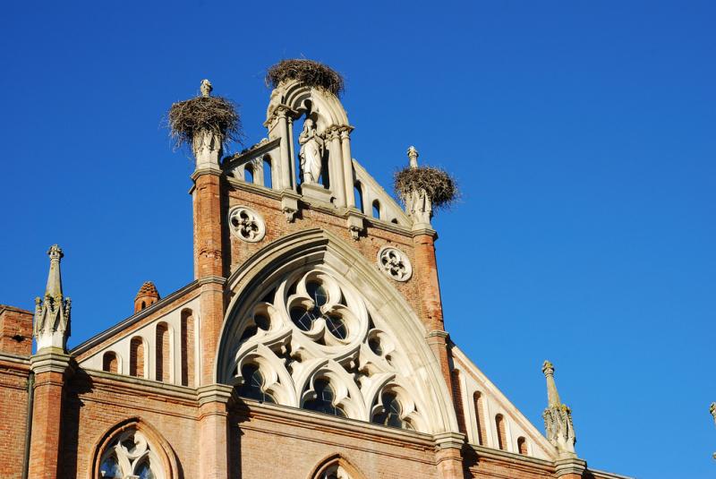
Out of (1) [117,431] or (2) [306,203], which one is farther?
(2) [306,203]

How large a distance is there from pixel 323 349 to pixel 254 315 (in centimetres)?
176

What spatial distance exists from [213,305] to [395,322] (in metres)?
5.22

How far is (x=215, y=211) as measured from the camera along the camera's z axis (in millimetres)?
28562

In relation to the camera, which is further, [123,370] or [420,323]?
[420,323]

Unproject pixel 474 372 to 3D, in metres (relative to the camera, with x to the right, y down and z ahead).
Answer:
(2.82, 3.20, 31.22)

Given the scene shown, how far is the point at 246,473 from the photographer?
84.9 feet

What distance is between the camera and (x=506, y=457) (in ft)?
98.7

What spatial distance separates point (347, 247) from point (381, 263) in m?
1.07

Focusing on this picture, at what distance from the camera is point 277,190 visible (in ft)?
99.7

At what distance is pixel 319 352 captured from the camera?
29016 millimetres

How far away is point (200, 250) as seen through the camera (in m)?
28.1

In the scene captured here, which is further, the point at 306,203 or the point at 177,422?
the point at 306,203

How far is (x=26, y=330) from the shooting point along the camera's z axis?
2517cm

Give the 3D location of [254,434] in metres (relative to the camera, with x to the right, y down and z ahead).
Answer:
(-2.11, 3.99, 26.41)

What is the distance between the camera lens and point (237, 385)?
2745cm

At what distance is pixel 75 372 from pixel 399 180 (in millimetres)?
11529

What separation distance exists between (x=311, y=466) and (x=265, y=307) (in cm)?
403

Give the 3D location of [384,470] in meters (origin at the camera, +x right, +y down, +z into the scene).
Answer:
(0.57, 5.00, 27.98)

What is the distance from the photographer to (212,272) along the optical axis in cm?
2773

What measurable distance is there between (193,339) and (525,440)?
888 centimetres
